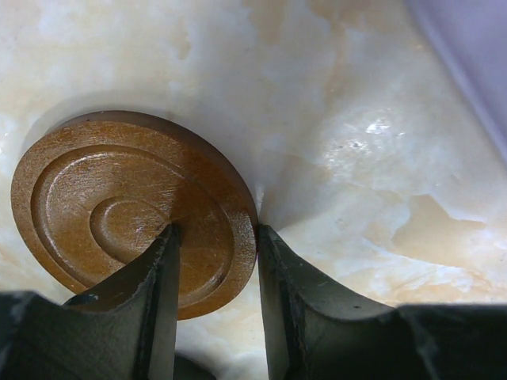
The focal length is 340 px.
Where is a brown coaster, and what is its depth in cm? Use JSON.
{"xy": [121, 174], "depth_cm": 13.4}
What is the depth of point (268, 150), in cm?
12.5
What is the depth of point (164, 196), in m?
0.137
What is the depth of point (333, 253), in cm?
14.6
